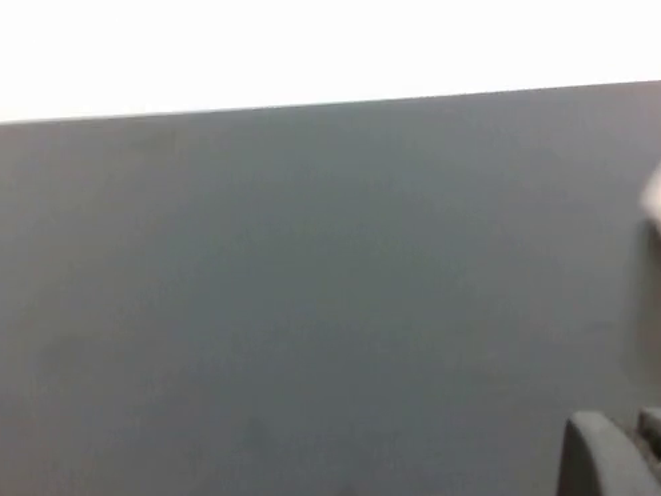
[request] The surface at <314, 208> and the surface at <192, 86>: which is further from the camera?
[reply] surface at <192, 86>
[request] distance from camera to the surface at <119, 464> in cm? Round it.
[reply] 33
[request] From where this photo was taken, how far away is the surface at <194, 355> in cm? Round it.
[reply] 38
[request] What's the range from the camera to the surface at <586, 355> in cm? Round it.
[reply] 38
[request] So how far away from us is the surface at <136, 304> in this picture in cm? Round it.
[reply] 40
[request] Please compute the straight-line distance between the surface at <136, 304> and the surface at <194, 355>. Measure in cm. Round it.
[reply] 5
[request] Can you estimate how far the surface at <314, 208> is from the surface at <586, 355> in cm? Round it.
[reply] 17
